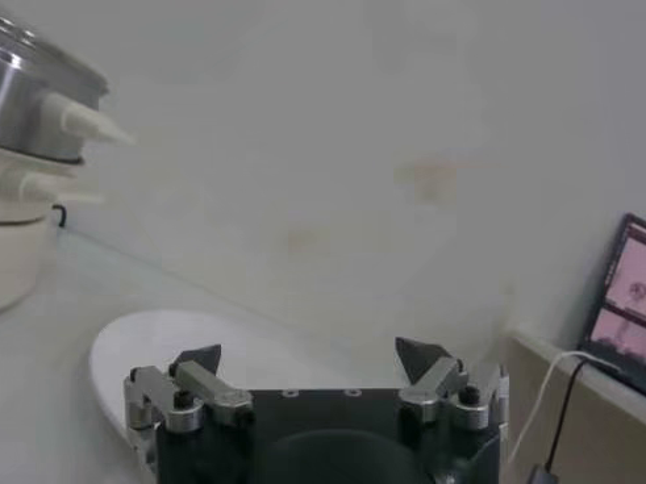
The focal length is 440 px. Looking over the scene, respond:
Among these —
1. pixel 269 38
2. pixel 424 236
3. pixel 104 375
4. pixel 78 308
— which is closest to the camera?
pixel 104 375

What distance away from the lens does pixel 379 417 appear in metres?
0.150

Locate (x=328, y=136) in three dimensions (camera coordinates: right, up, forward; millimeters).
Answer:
(7, 167, 691)

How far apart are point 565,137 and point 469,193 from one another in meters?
0.180

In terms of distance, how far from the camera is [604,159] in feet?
2.457

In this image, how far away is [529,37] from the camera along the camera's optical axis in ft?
2.315

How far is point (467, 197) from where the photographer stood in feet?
2.397

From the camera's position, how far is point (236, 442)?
13.4cm

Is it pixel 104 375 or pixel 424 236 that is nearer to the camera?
pixel 104 375

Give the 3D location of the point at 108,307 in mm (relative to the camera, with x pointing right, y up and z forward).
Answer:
(-245, -74, 475)

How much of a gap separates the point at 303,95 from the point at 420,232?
0.290 meters

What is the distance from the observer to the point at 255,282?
710 millimetres

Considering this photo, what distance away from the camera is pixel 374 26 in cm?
67.7

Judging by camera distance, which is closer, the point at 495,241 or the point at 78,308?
the point at 78,308

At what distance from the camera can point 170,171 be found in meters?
0.671

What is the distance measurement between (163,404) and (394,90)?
2.111 feet

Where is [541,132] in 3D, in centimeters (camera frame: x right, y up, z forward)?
(35.2, 17.8, 72.9)

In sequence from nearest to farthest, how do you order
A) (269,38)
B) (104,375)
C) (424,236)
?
(104,375)
(269,38)
(424,236)

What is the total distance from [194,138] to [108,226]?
0.646ft

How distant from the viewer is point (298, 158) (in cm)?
69.1

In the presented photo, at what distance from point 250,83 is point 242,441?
2.049 feet

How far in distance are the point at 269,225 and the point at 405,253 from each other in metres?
0.231
